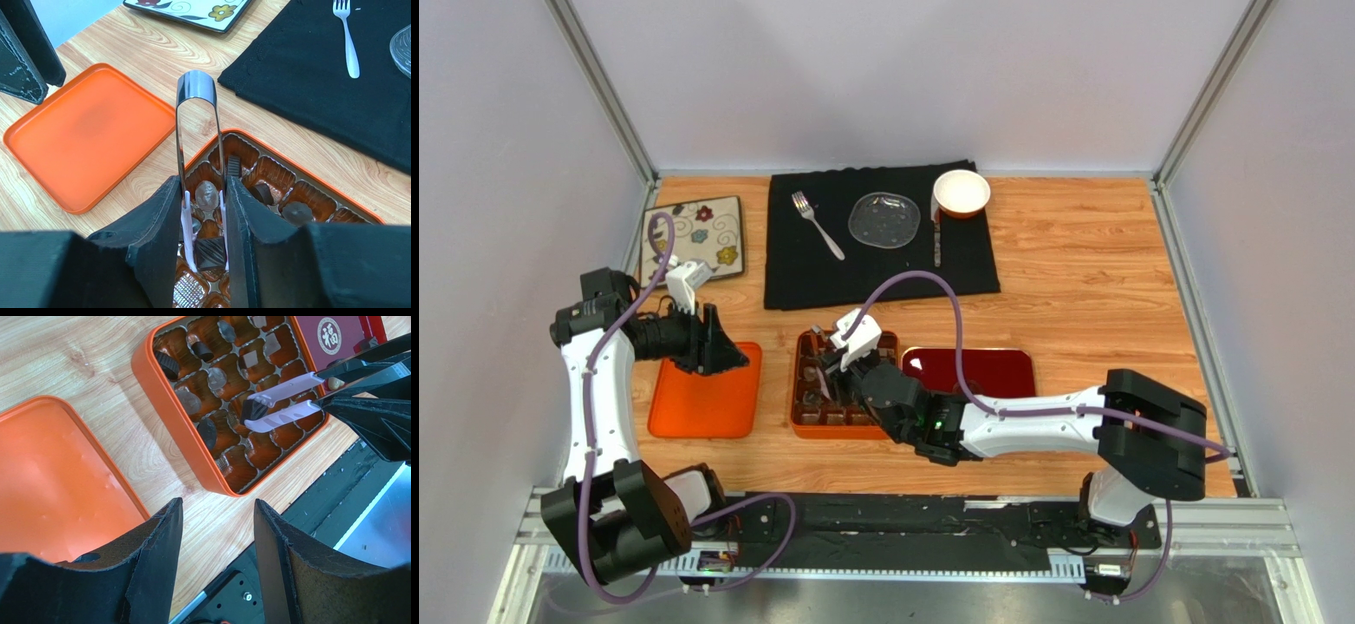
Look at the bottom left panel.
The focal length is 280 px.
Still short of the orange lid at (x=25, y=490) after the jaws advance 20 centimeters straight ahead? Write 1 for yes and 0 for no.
0
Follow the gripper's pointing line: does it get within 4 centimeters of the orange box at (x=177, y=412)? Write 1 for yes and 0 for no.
0
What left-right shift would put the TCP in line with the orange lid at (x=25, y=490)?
Probably 17.2 centimeters to the left.
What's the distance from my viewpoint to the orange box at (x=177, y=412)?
The orange box at (x=177, y=412) sits about 26.2 centimeters away.
